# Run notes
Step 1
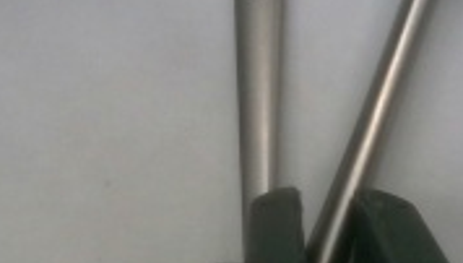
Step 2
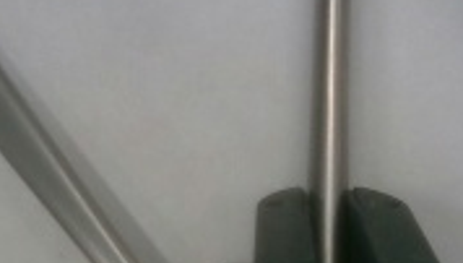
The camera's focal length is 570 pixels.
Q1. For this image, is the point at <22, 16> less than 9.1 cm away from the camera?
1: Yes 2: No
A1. 2

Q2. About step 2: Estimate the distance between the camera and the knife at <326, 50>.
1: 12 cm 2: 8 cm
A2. 1

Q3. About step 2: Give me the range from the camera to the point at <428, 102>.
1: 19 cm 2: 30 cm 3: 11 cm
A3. 3

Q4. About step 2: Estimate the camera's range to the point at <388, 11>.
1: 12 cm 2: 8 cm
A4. 1

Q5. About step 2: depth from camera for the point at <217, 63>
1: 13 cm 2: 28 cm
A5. 1

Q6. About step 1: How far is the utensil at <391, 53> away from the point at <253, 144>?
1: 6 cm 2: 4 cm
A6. 2

